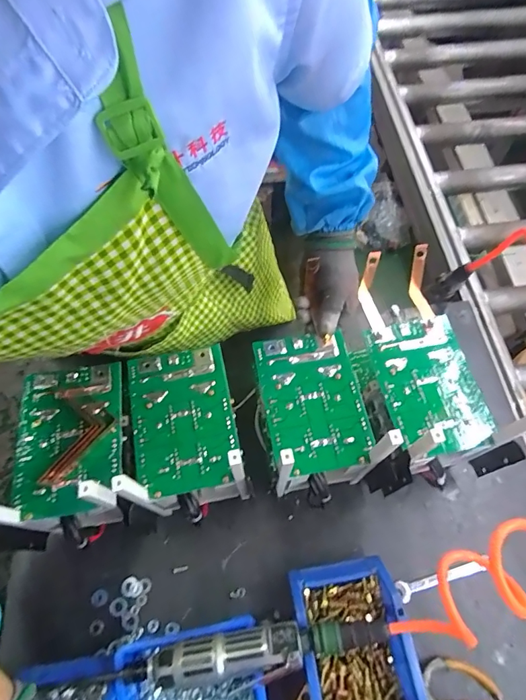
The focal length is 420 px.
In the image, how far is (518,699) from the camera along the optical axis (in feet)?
1.494

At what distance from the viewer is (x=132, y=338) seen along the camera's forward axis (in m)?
0.396

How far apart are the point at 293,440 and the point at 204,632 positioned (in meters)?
0.214

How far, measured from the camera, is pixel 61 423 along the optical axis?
461 mm

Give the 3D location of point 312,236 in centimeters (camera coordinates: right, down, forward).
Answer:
(6.0, -13.7, 50.6)

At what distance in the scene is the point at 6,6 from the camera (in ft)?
0.480

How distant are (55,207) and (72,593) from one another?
0.488 meters

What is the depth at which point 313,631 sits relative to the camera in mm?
405

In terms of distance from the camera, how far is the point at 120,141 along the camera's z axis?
20.0cm

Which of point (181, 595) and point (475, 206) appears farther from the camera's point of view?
point (475, 206)

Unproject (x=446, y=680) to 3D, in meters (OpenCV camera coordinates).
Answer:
(0.202, 0.365, 0.460)

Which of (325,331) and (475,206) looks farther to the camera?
(475,206)

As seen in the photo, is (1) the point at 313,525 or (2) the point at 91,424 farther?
(1) the point at 313,525

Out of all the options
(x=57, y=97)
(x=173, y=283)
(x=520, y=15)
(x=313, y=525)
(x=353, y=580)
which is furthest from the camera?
(x=520, y=15)

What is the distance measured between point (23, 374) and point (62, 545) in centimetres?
110.0

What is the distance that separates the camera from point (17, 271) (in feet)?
0.691

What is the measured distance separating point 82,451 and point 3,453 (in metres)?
1.088

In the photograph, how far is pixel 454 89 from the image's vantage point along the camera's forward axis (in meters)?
1.370

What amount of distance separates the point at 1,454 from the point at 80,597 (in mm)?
1004

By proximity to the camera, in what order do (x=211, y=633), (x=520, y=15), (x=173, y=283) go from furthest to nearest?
(x=520, y=15) → (x=211, y=633) → (x=173, y=283)

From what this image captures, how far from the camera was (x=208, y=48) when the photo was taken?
19.6cm

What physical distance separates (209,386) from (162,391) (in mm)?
55

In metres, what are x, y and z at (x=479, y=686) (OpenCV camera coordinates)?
(0.239, 0.372, 0.460)
